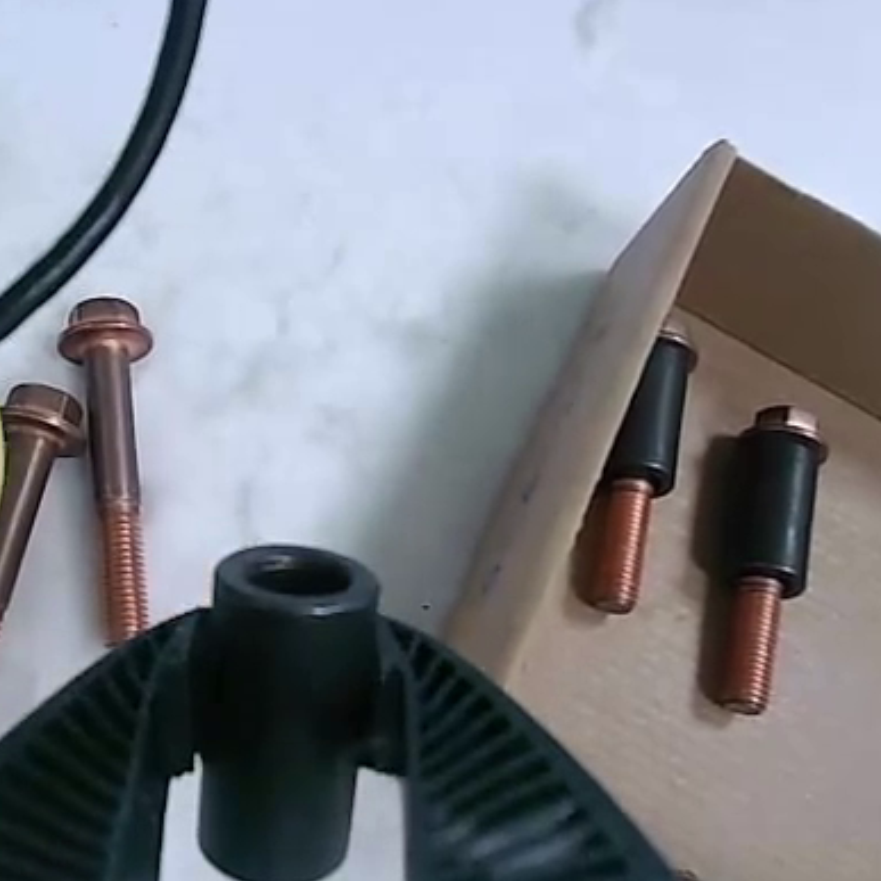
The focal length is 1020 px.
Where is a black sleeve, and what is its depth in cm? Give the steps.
Pixel: (285, 779)
Opposite edges: (191, 711), (375, 722)
Span in the image = √((375 − 191)² + (722 − 711)²) = 184 px
Actual span ≈ 2.2 cm
Depth = focal length × actual span ÷ span in the image = 1020 × 2.2 ÷ 184 = 12.2 cm
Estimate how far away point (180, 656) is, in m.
0.120
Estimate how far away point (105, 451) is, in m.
0.219
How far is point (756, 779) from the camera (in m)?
0.231
